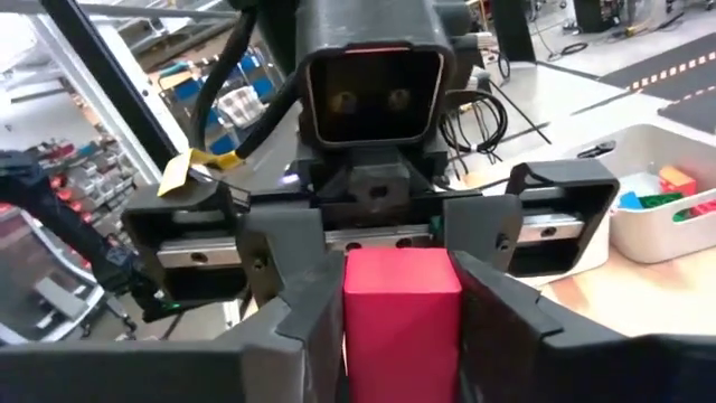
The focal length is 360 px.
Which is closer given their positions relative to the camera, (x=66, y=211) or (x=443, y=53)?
(x=443, y=53)

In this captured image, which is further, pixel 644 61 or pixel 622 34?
pixel 622 34

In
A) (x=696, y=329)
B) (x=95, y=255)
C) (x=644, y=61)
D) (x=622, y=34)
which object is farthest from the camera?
(x=622, y=34)

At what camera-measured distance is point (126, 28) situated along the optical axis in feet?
14.158

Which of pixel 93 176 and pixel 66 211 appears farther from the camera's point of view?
pixel 93 176

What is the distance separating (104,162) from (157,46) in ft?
5.734

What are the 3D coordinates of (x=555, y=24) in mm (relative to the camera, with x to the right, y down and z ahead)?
(2459, -2301, 4607)

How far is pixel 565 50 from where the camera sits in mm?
4100

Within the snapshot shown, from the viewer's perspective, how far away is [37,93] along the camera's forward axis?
12.047 feet

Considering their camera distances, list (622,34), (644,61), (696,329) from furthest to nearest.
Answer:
1. (622,34)
2. (644,61)
3. (696,329)

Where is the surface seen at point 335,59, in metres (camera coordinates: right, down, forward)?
(-0.009, -0.045, 0.114)

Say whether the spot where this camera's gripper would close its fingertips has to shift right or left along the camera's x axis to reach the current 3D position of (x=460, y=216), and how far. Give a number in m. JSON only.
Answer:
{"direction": "right", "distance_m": 0.025}

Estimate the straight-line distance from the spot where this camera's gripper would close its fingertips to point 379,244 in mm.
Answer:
39

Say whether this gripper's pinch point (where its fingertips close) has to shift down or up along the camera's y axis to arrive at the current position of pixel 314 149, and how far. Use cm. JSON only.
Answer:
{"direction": "up", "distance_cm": 4.0}

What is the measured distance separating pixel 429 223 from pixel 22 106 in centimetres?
486.7

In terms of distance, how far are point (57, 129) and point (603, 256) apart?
4834 millimetres

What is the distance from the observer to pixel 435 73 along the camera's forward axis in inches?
4.73

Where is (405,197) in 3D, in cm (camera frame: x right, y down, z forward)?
(1.6, -0.3, 14.0)

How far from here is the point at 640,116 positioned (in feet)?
7.624

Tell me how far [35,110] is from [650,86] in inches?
215.61

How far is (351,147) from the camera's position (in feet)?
0.463

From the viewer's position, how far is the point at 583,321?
2.53 inches

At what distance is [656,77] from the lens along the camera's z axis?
2699 mm

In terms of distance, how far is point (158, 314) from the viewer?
772 mm

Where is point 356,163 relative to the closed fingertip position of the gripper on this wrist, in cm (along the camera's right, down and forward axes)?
(-1.3, -3.4, 2.8)

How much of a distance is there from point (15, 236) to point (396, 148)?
8.793ft

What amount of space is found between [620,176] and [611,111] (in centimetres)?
247.9
